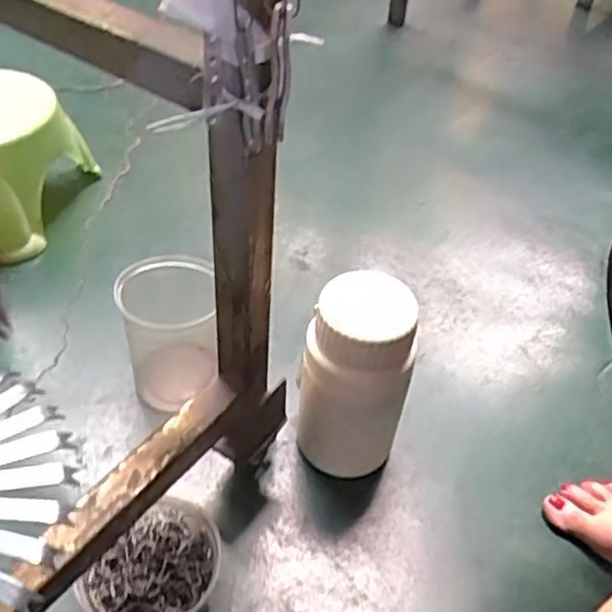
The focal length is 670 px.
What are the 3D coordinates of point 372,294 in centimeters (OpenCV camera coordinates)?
(5.9, -1.0, 59.1)

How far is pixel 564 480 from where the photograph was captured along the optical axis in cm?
68.8

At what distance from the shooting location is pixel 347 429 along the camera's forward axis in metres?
0.59

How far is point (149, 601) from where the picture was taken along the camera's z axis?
0.51 m

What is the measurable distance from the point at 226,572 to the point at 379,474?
17.8cm

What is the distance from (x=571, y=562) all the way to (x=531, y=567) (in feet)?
0.13

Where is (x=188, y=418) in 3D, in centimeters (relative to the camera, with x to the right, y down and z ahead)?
(-8.8, 8.5, 49.7)

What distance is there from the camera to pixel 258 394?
0.54m

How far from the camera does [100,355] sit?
74.0cm

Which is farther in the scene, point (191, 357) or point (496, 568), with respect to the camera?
point (191, 357)

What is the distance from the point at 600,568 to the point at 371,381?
0.28m

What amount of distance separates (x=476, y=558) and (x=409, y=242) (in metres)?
0.46

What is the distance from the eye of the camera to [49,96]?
86.4cm

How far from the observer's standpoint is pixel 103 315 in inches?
29.60

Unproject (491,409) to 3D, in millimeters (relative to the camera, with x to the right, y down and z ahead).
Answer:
(208, 117, 755)

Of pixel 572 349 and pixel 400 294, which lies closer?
pixel 400 294

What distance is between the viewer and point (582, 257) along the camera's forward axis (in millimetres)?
924

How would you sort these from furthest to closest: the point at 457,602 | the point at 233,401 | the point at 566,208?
the point at 566,208, the point at 457,602, the point at 233,401

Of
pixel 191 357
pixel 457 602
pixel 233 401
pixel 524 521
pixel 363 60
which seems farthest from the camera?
pixel 363 60

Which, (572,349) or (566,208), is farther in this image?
(566,208)

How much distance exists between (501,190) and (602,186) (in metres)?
0.16

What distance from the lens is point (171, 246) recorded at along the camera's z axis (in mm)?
943

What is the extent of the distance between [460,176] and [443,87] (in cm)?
36.4
